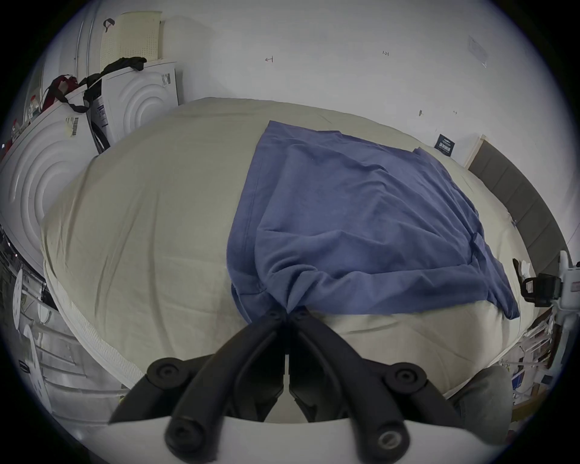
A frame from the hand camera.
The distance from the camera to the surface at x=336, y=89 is 0.742 m.
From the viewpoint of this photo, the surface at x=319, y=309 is 0.133 m away.
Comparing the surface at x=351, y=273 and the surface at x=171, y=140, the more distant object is the surface at x=171, y=140.
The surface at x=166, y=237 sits 0.174 m from the camera.
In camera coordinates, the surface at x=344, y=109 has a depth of 0.825 m.
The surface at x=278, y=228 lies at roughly 0.186 m from the camera.
